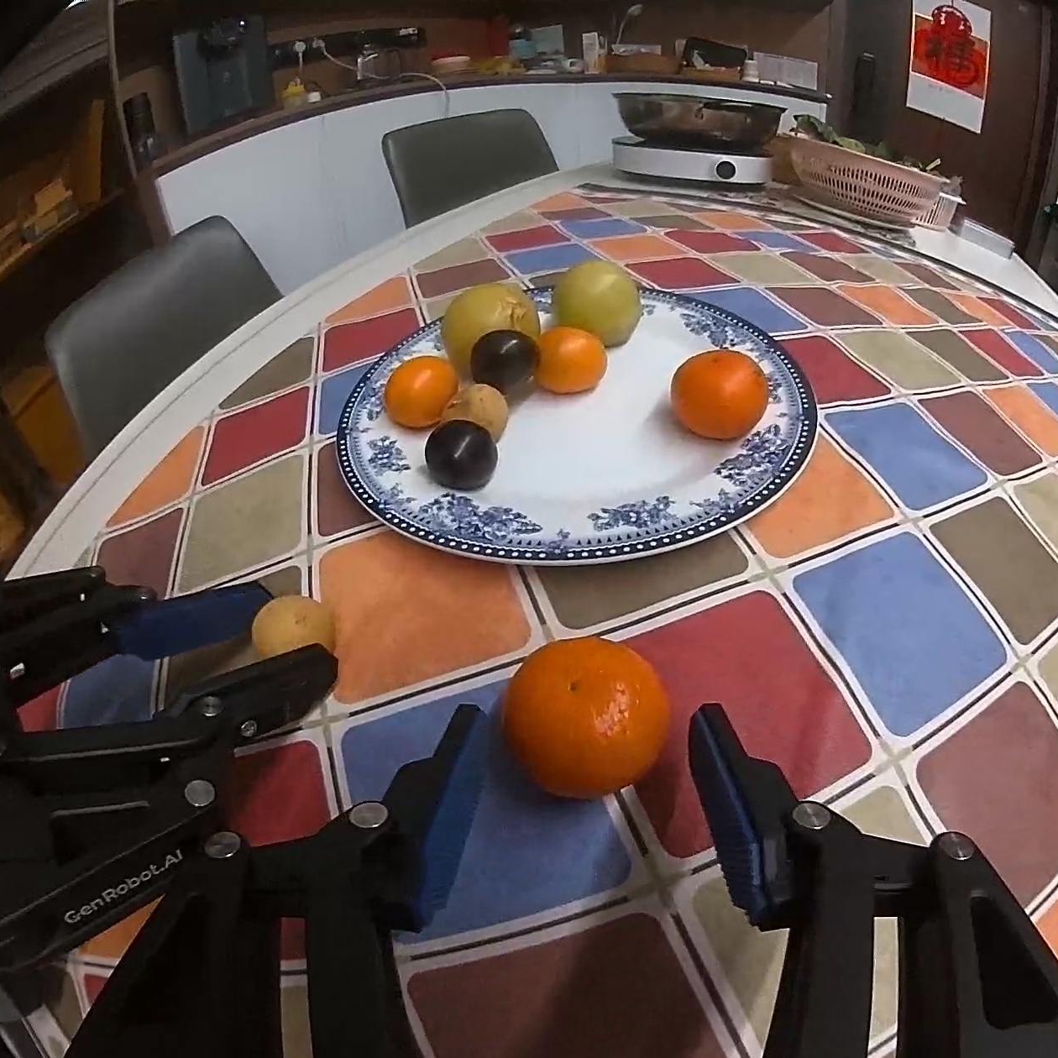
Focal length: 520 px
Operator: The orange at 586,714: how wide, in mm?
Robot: About 38 millimeters
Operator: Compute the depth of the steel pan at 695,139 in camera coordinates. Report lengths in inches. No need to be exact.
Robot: About 20 inches
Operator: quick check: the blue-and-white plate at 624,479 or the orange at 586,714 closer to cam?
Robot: The orange
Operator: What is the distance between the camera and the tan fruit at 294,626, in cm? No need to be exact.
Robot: About 14 centimeters
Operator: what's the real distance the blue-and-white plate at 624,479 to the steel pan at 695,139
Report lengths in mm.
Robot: About 662 millimeters
